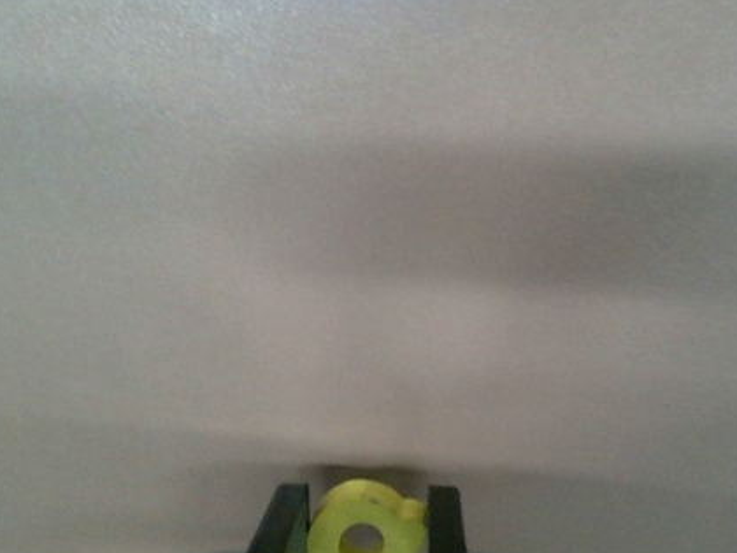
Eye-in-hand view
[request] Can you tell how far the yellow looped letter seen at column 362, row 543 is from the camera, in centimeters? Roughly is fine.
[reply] About 16cm.
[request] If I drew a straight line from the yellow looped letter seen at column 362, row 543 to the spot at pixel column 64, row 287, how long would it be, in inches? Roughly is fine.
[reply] About 4in.
